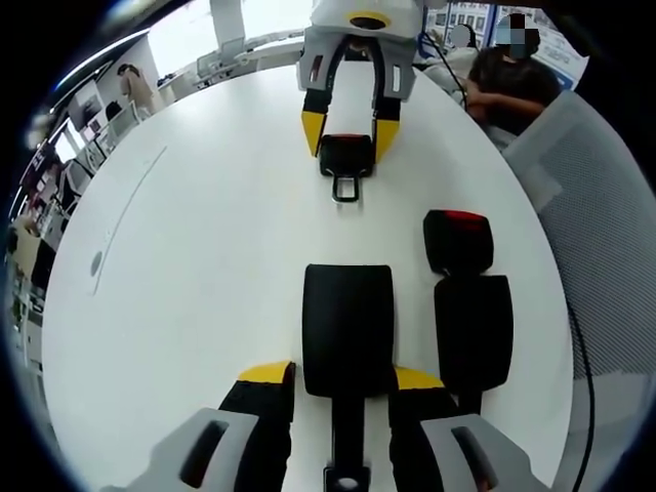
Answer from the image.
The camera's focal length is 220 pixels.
Prompt: Please determine whether the spot at pixel (299, 361) is closer to the camera than the spot at pixel (349, 92). Yes or no?
Response: yes

Prompt: I'm trying to tell which is farther from the camera, the spot at pixel (401, 149) or the spot at pixel (219, 356).
Response: the spot at pixel (401, 149)

Prompt: Camera distance of the spot at pixel (188, 177)?
Response: 21.4 centimeters

Prompt: What distance is the spot at pixel (362, 109) from the camera at?
Response: 26.2 centimeters

